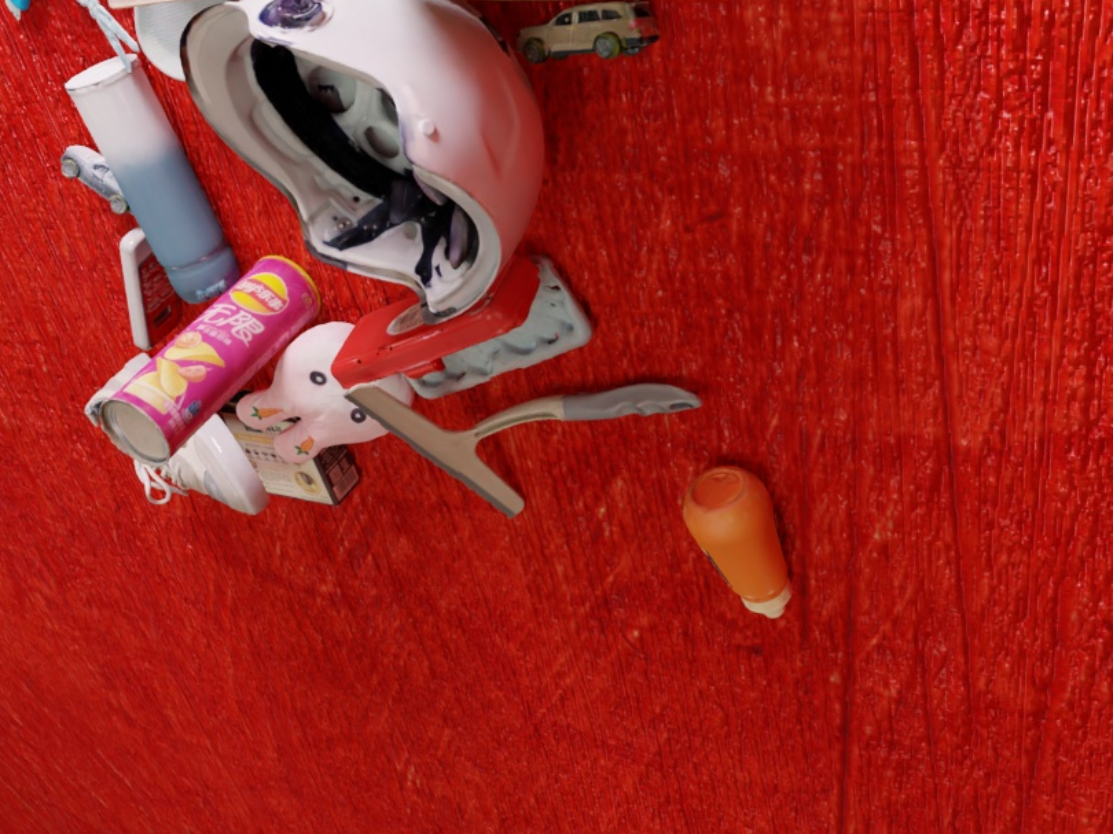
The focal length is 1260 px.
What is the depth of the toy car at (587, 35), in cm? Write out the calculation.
Edges: (516, 37), (658, 27)
Real size parallel to the image plane: about 8.9 cm
Size in the image = sqrt((658 - 516)^2 + (37 - 27)^2) = 142 px
Distance from the camera = focal length * real size / size in the image = 1260 * 8.9 / 142 = 79.0 cm
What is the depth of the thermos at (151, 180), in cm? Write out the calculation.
Edges: (96, 64), (219, 295)
Real size parallel to the image plane: about 22.3 cm
Size in the image = sqrt((219 - 96)^2 + (295 - 64)^2) = 262 px
Distance from the camera = focal length * real size / size in the image = 1260 * 22.3 / 262 = 107.2 cm
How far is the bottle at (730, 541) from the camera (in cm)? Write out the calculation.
Edges: (700, 474), (789, 600)
Real size parallel to the image plane: about 12.1 cm
Size in the image = sqrt((789 - 700)^2 + (600 - 474)^2) = 154 px
Distance from the camera = focal length * real size / size in the image = 1260 * 12.1 / 154 = 99.0 cm
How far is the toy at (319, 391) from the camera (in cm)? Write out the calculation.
Edges: (353, 324), (257, 429)
Real size parallel to the image plane: about 12.5 cm
Size in the image = sqrt((353 - 257)^2 + (429 - 324)^2) = 142 px
Distance from the camera = focal length * real size / size in the image = 1260 * 12.5 / 142 = 110.9 cm
